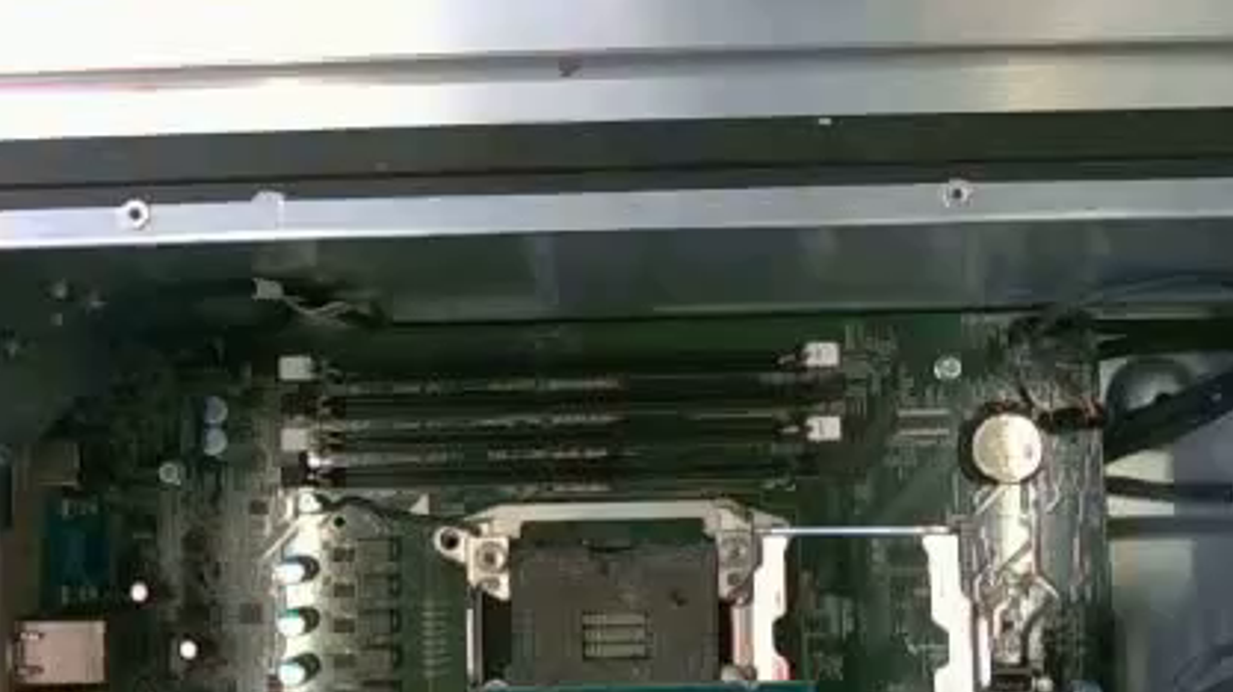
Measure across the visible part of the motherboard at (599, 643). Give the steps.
Actual size ≈ 30.1 cm
Edges: (19, 643), (1110, 643)
Size in pixels = 1110 − 19 = 1091 px
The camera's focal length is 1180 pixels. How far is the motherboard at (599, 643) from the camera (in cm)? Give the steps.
Distance from the camera = focal length × actual size / size in pixels = 1180 × 30.1 / 1091 = 32.6 cm
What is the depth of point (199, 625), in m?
0.339
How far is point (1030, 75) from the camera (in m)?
0.373
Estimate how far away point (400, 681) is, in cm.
33.6
